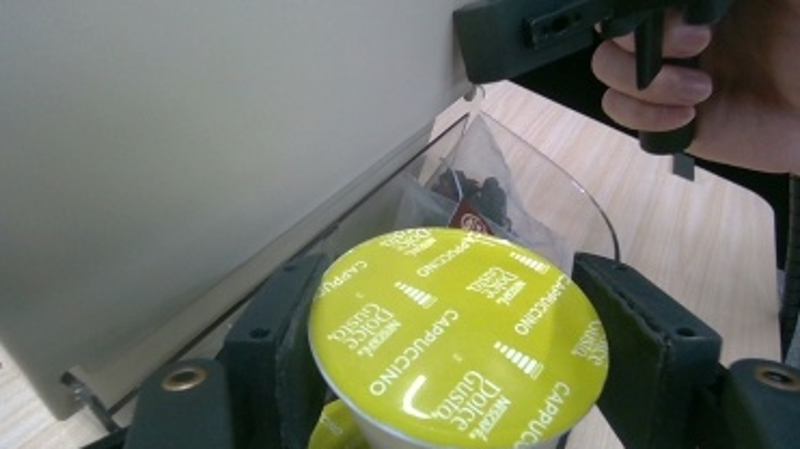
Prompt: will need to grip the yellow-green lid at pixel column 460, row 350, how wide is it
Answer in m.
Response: 0.048m

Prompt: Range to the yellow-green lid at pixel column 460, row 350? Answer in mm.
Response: 68mm

